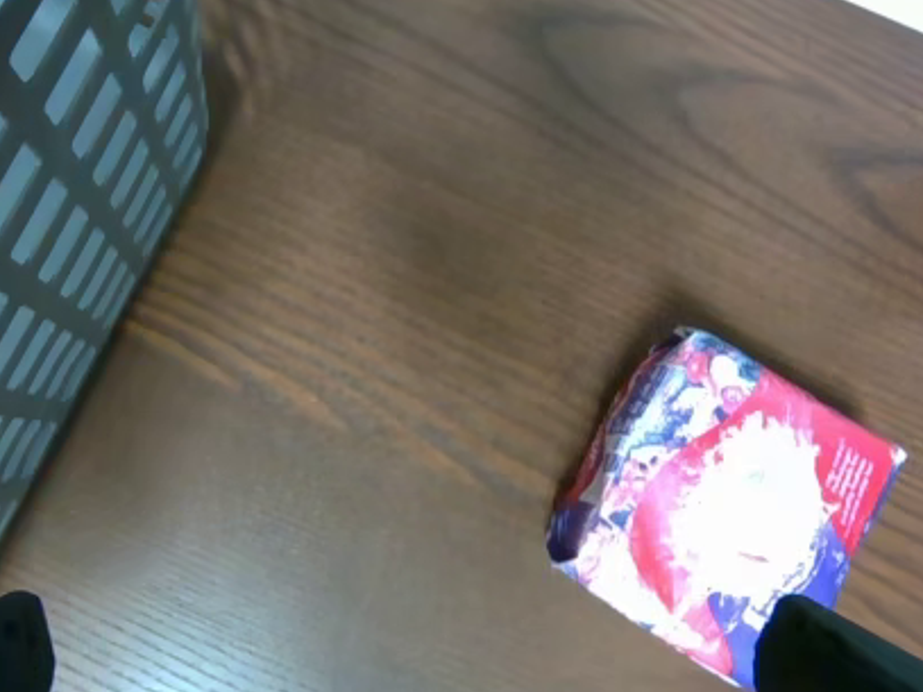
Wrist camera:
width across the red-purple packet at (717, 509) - 12.3 cm
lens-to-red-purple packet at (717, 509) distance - 32.2 cm
